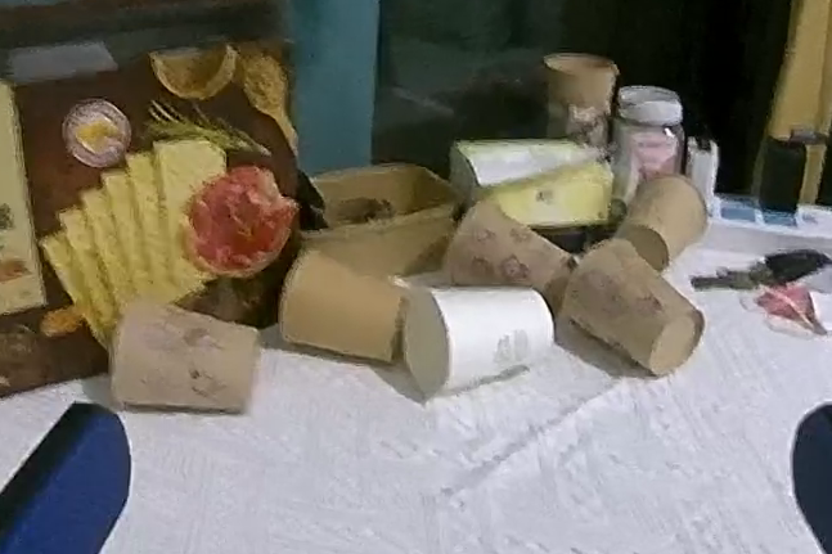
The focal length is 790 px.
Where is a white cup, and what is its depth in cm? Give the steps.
Pixel: (463, 338)
Edges: (402, 341), (552, 343)
Span in pixels = sqrt((552 - 402)^2 + (343 - 341)^2) = 150 px
Real span ≈ 10.3 cm
Distance = focal length * real span / span in pixels = 790 * 10.3 / 150 = 54.2 cm
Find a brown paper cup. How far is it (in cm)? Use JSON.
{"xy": [170, 356], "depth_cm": 46.2}
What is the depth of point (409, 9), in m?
1.327
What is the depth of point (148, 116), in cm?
49.2
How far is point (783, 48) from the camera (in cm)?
112.6
